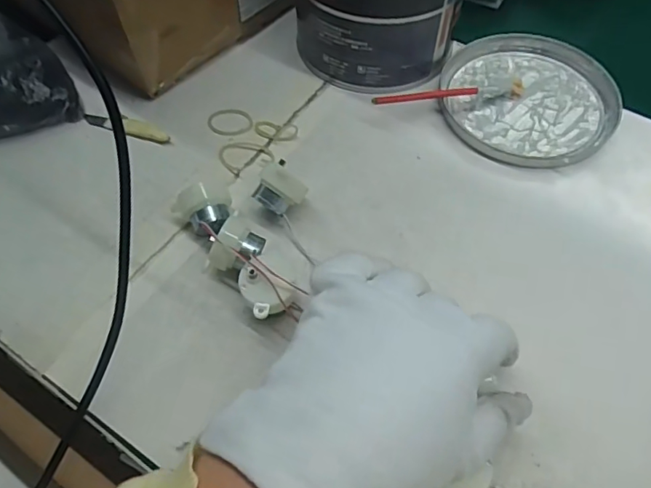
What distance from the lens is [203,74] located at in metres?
0.422

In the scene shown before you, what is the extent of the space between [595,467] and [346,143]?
0.250 metres

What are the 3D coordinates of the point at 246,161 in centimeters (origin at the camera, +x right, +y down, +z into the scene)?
(-5.5, -5.8, 37.1)

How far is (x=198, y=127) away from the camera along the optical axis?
0.387m

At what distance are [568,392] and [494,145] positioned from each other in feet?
0.587

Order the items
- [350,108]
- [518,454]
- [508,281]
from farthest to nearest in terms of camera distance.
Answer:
[350,108], [508,281], [518,454]

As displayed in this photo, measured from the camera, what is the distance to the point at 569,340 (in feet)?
0.965

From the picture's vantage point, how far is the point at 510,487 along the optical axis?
0.256m

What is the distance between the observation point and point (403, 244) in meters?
0.330

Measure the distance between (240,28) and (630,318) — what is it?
351mm

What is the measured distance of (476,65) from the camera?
0.424 m

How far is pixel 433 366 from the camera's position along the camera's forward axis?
0.651 feet

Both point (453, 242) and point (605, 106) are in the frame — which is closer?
point (453, 242)

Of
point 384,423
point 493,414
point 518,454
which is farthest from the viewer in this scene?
point 518,454

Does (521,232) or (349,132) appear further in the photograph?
(349,132)

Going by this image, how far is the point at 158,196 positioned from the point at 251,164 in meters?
0.067

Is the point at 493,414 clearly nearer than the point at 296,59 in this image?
Yes

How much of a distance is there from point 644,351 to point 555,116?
0.613 ft

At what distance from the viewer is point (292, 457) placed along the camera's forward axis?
0.549 ft

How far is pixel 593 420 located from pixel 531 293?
0.249 ft

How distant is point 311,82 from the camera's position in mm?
414

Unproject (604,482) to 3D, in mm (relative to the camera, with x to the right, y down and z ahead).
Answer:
(137, 117, 257)

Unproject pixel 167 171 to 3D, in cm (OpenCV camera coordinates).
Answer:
(-10.8, -5.0, 36.0)
